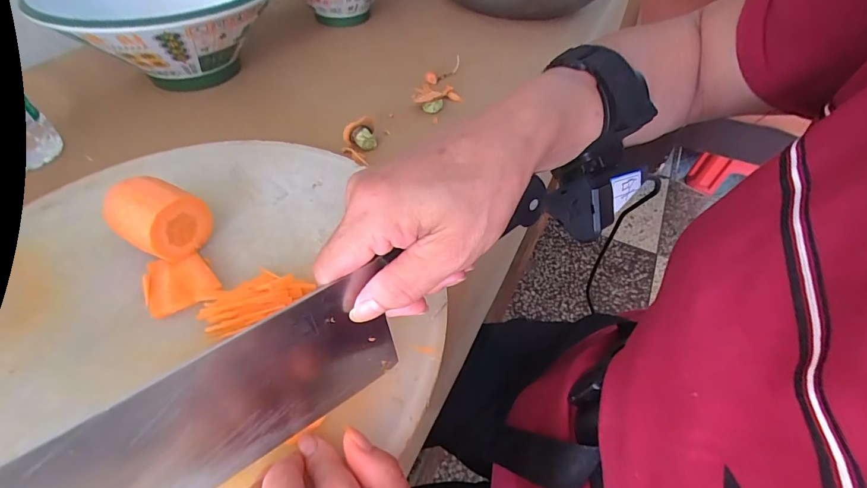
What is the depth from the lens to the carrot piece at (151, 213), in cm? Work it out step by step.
Edge pixels: (106, 191), (207, 242)
Actual size across the line of sight ≈ 7.9 cm
Size in pixels = √((207 - 106)² + (242 - 191)²) = 113 px
Focal length ≈ 400 px
Distance = focal length · actual size / size in pixels = 400 · 7.9 / 113 = 28.0 cm
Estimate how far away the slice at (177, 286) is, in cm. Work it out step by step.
Edge pixels: (145, 302), (216, 275)
Actual size across the line of sight ≈ 5.1 cm
Size in pixels = √((216 - 145)² + (302 - 275)²) = 76 px
Distance = focal length · actual size / size in pixels = 400 · 5.1 / 76 = 26.8 cm
